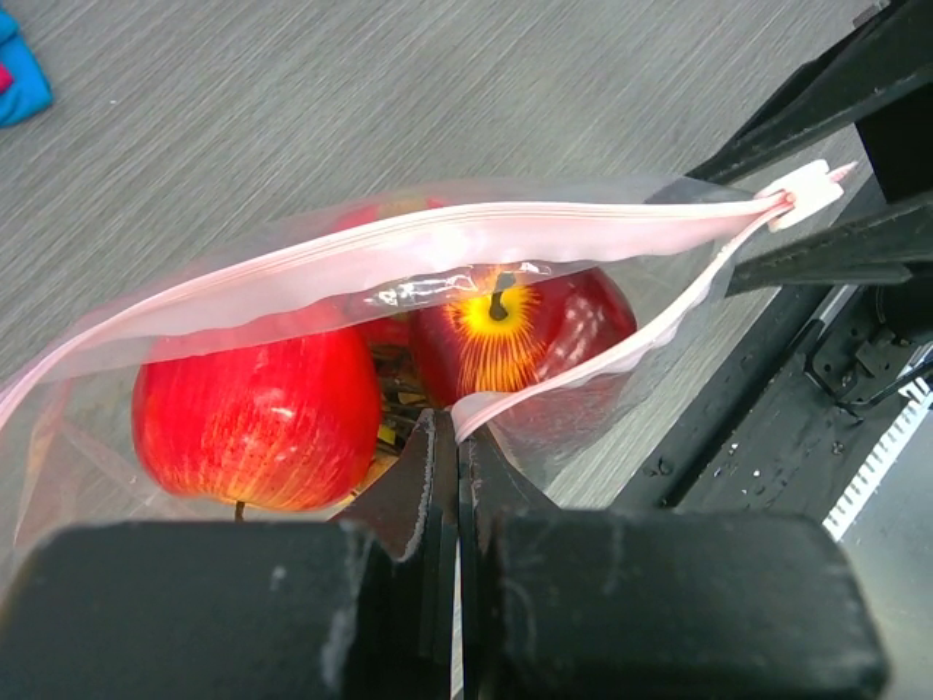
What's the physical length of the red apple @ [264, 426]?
73 millimetres
